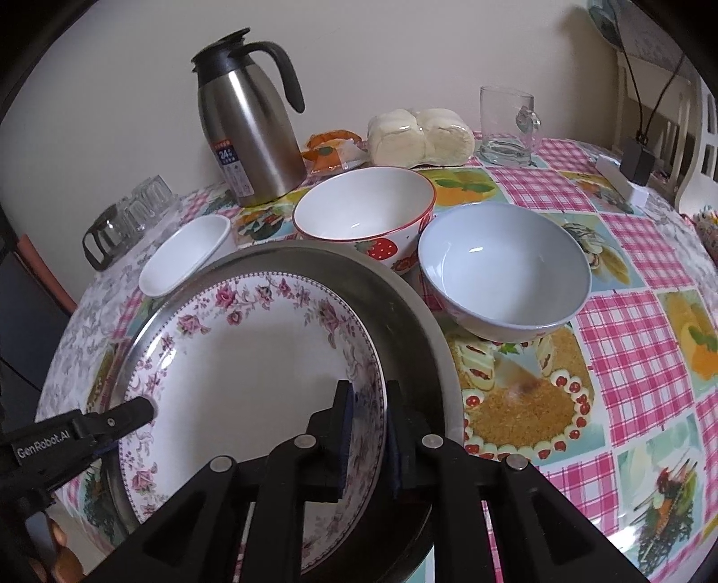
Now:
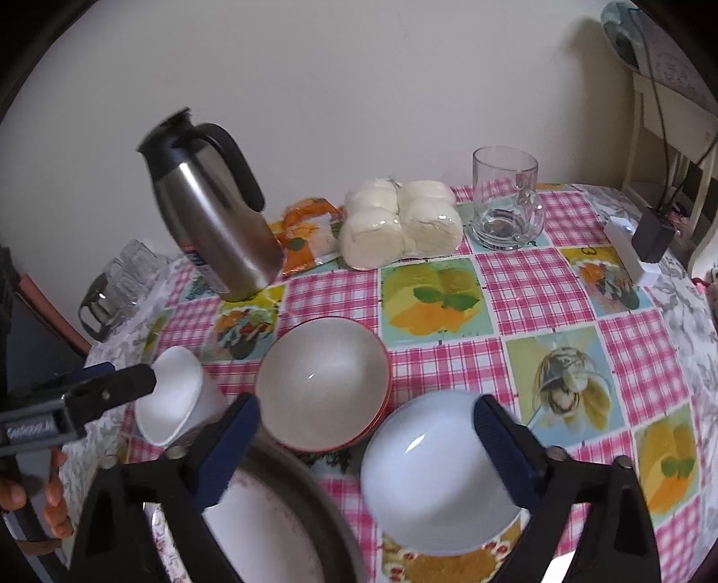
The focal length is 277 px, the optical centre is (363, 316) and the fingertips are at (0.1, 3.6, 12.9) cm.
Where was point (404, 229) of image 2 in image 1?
[426, 134]
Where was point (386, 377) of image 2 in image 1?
[430, 193]
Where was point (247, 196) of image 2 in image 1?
[291, 97]
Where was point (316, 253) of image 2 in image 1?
[343, 159]
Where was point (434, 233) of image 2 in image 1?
[450, 139]
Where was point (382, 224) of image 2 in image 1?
[407, 128]
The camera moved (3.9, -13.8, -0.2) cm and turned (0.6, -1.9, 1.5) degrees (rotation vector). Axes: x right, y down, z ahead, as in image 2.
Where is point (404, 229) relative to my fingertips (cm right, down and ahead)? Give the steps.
In image 1: (426, 134)
Lens distortion: too large to triangulate
Depth ≈ 29.6 cm
Right of the camera ≈ 4.6 cm
Down from the camera ≈ -9.7 cm
From the fingertips = (right, down, depth) - fingertips = (4.6, -9.7, 29.6) - (0.1, 3.6, 12.9) = (4.5, -13.3, 16.7) cm
Is that point where the fingertips would close? no
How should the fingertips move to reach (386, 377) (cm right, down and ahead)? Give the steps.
In image 1: (430, 193)
Lens distortion: too large to triangulate
Depth ≈ 19.5 cm
Right of the camera = (x - centre x) × depth / focal length = (386 - 363) × 19.5 / 277 = 1.6 cm
Down from the camera = (y - centre y) × depth / focal length = (377 - 316) × 19.5 / 277 = 4.3 cm
From the fingertips = (right, down, depth) - fingertips = (1.6, 4.3, 19.5) - (0.1, 3.6, 12.9) = (1.5, 0.7, 6.6) cm
Is that point where the fingertips would close? no
